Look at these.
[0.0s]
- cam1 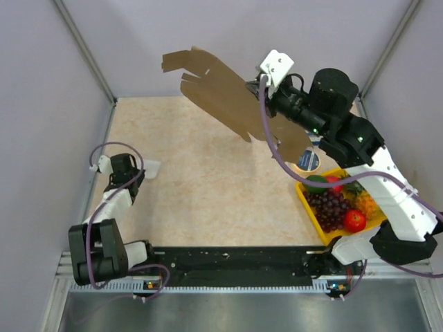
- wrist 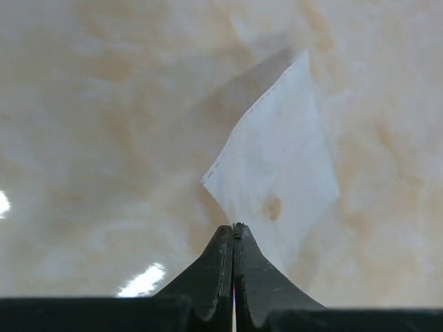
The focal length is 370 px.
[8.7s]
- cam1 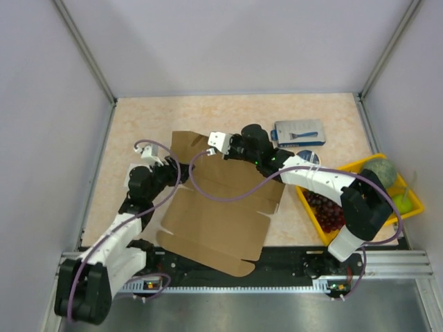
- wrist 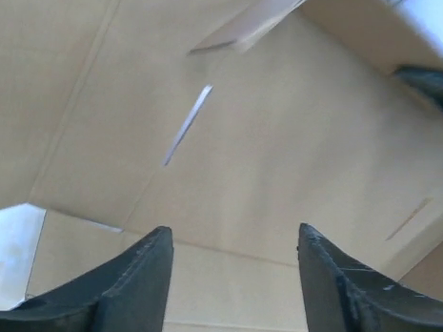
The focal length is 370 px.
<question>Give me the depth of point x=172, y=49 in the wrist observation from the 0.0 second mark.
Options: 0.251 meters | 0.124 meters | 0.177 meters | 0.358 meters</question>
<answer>0.177 meters</answer>
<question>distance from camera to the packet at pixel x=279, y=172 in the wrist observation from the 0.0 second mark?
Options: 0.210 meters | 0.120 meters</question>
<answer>0.210 meters</answer>
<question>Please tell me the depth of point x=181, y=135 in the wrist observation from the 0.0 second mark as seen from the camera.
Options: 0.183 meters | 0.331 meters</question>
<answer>0.183 meters</answer>
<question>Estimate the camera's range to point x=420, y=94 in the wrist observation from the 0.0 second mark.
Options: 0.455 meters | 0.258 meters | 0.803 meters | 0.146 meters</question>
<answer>0.258 meters</answer>
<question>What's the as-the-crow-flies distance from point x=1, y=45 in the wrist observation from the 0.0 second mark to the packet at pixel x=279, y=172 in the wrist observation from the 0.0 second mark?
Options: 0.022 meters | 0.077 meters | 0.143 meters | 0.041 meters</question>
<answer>0.143 meters</answer>
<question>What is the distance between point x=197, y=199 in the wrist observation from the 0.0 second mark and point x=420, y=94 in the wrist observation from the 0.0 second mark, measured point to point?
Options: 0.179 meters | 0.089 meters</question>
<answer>0.179 meters</answer>
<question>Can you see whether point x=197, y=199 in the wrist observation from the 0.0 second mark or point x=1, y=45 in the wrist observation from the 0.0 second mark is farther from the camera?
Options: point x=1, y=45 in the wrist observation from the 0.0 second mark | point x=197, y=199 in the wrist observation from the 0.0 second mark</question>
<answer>point x=197, y=199 in the wrist observation from the 0.0 second mark</answer>
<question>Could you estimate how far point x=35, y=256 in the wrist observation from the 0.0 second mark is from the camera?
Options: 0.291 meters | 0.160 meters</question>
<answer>0.160 meters</answer>
